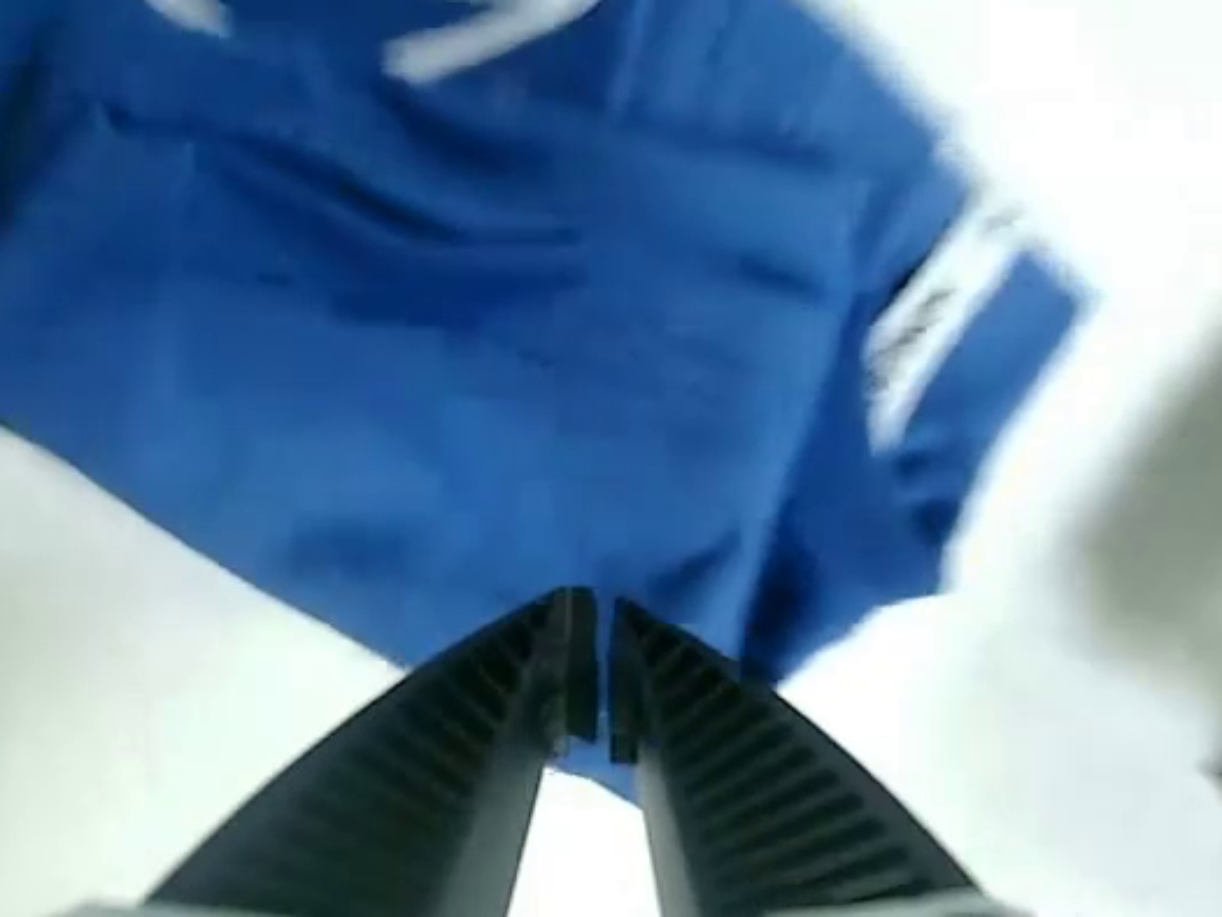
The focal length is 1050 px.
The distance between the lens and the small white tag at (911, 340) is 17.1 cm.
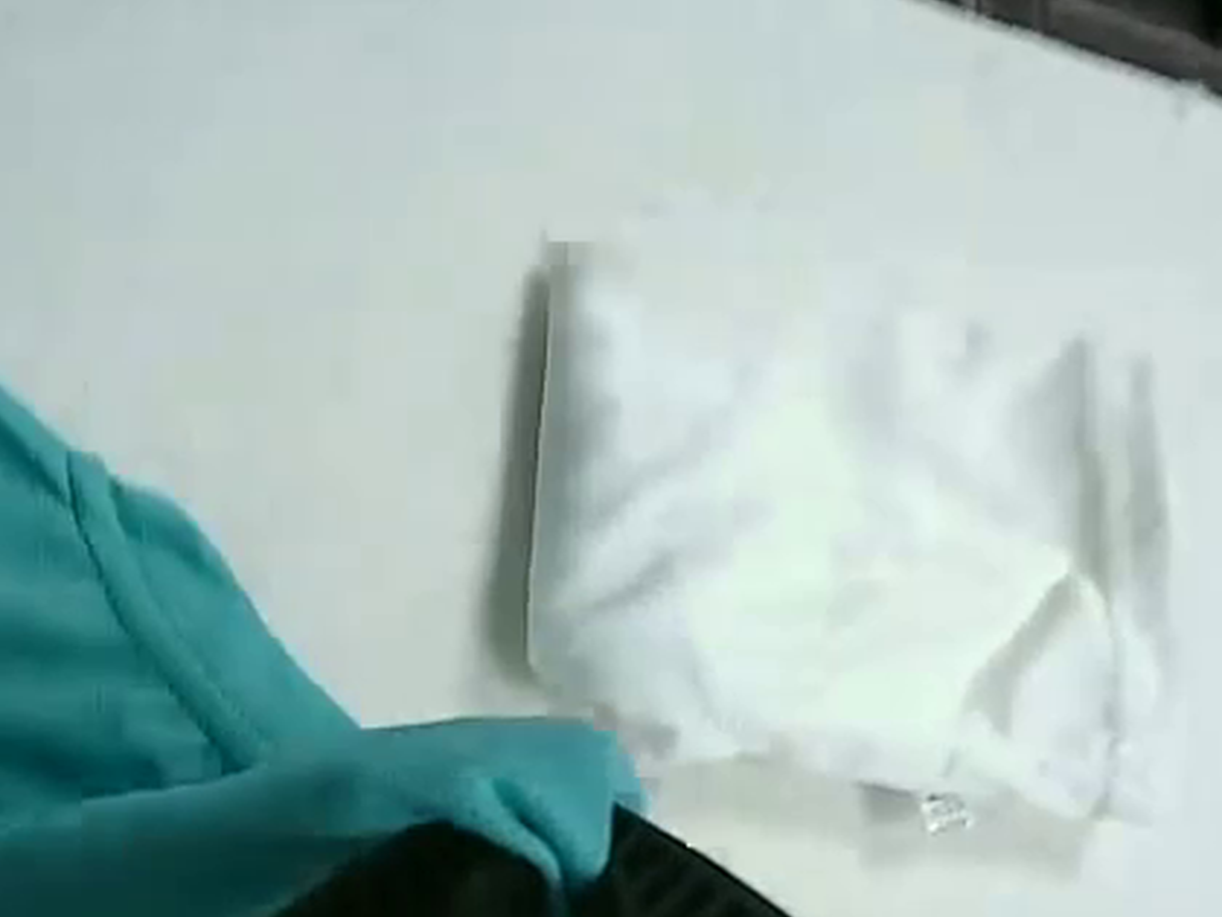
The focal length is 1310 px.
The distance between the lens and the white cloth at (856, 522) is 30.9 cm.
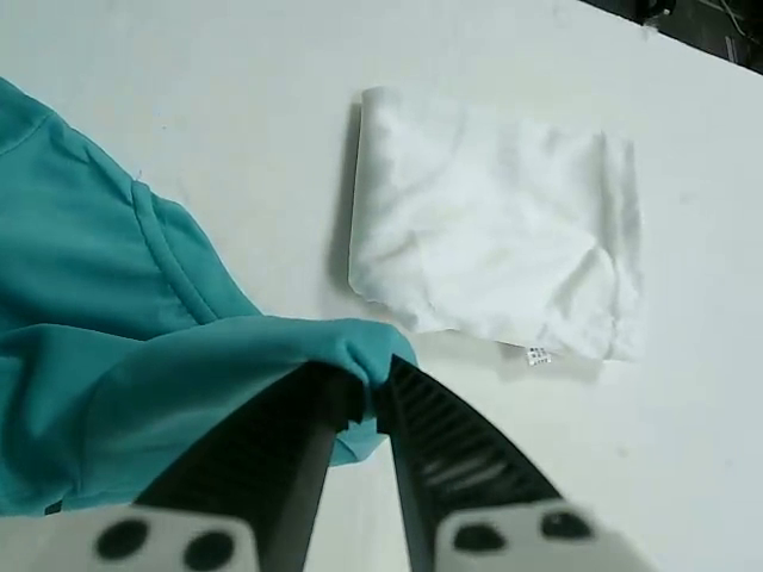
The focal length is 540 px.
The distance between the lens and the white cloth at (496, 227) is 27.2 cm.
